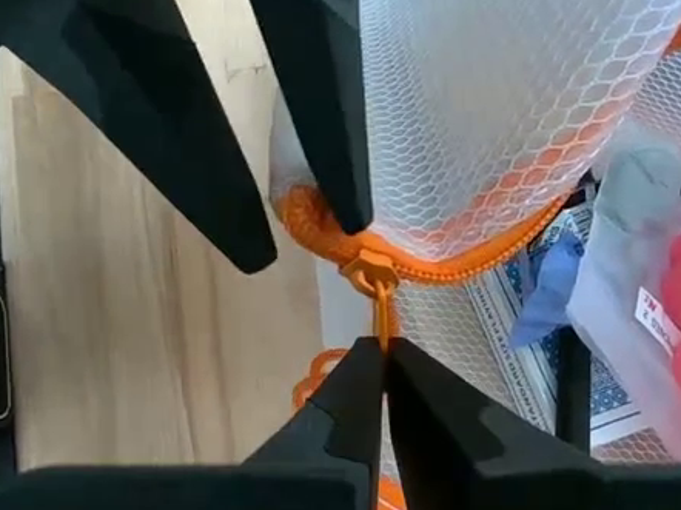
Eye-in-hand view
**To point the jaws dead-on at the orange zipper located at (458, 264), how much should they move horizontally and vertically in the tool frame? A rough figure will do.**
Translate 2 cm right and 2 cm up.

